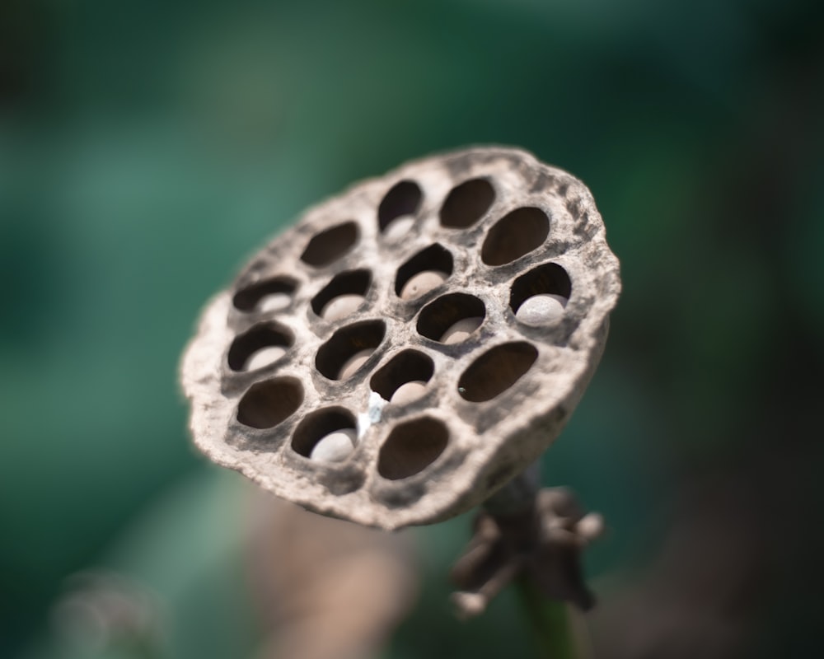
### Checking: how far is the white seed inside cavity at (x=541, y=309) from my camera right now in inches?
11.2 in

